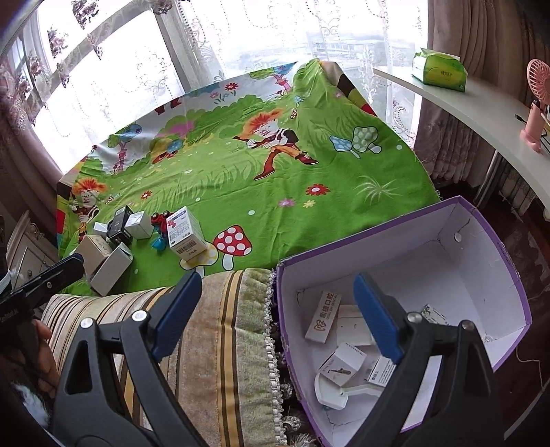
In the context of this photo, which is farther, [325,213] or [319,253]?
[325,213]

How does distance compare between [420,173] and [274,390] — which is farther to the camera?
[420,173]

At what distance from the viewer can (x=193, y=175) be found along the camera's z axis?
443 mm

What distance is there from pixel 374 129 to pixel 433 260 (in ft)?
0.837

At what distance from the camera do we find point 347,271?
303mm

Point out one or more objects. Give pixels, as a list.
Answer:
- pink fan [538, 103]
- white curved desk [481, 113]
- green tissue pack [440, 70]
- purple box [495, 240]
- white cabinet [24, 247]

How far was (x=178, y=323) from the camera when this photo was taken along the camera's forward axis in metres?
0.075

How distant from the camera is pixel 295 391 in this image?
149 millimetres

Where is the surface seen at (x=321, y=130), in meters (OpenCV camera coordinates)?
(0.081, -0.158, 0.374)

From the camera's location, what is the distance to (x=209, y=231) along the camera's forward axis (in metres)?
0.317

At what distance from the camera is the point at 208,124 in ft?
1.876

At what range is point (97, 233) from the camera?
12.59 inches

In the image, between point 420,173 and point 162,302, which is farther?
point 420,173

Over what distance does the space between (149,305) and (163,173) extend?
41.9 cm

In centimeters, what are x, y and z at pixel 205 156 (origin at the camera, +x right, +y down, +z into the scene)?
(-18.1, -14.0, 48.9)

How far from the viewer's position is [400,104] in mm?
738

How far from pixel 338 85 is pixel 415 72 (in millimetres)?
258

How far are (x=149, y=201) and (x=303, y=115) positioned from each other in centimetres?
39.5
